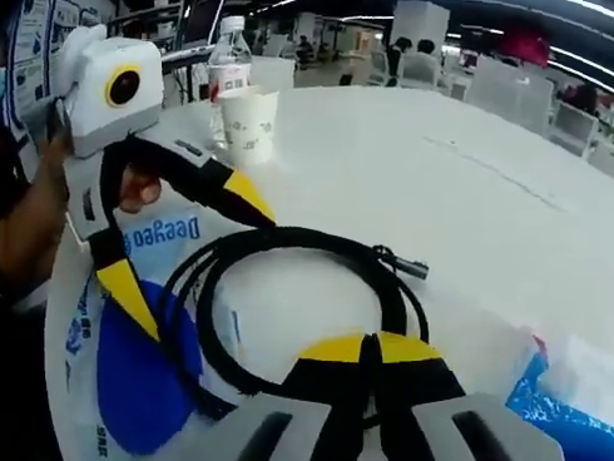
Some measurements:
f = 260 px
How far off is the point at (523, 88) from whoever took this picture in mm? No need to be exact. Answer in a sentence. In camera coordinates, the point at (523, 88) has a depth of 870 millimeters.
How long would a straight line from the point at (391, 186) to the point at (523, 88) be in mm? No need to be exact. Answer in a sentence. A string stretched from the point at (391, 186) to the point at (523, 88) would measure 1325 millimeters.
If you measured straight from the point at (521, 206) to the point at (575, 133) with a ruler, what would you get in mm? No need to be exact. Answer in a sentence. The direct distance between the point at (521, 206) and the point at (575, 133) works out to 2411 millimeters.
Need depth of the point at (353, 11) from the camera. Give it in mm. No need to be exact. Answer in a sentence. The camera is separated from the point at (353, 11) by 3916 millimeters.
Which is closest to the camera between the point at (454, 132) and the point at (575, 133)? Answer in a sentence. Between the point at (454, 132) and the point at (575, 133), the one more in the foreground is the point at (454, 132).
